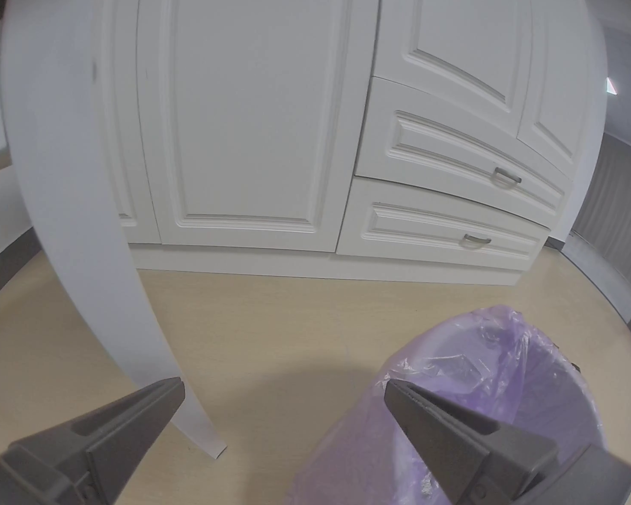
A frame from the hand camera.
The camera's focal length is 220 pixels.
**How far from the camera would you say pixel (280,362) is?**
349 millimetres

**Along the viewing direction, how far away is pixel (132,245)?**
425 millimetres

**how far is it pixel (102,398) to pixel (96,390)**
20 millimetres

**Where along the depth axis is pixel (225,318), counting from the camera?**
405 millimetres

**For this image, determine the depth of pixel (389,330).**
454 millimetres

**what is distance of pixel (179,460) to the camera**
176 millimetres

